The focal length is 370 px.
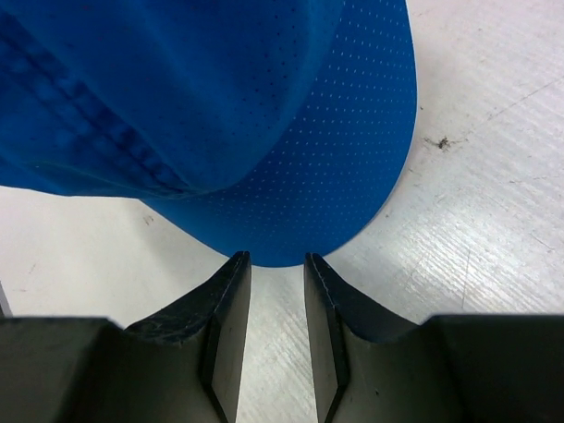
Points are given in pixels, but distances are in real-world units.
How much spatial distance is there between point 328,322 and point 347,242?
0.372 feet

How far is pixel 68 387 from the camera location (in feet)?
0.10

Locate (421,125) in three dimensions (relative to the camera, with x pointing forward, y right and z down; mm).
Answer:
(189, 72, -45)

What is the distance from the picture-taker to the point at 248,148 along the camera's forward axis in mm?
112

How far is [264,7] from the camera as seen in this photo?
8.1 cm

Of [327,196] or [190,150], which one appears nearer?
[190,150]

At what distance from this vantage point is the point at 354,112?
14.2 centimetres

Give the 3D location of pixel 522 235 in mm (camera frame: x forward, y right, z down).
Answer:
(158, 105, 10)

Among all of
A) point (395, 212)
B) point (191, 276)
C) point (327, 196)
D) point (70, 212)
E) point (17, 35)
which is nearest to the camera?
point (17, 35)

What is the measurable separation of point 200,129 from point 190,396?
0.06 metres

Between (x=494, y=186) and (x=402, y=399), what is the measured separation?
6.19 inches

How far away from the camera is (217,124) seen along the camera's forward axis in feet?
0.31

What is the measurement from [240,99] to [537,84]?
0.16 metres

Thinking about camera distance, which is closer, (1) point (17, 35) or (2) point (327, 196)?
(1) point (17, 35)

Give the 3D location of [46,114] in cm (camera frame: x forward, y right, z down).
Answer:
(7.1, -4.7, -2.0)

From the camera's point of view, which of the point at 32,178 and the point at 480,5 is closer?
the point at 32,178

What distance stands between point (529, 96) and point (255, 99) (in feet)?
0.48

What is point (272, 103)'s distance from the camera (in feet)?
0.34

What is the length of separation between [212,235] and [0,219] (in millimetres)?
258

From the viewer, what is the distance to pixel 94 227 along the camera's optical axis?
266mm

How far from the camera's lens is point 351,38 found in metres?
0.12

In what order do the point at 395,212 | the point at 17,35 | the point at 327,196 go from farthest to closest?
1. the point at 395,212
2. the point at 327,196
3. the point at 17,35

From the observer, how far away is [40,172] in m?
0.09
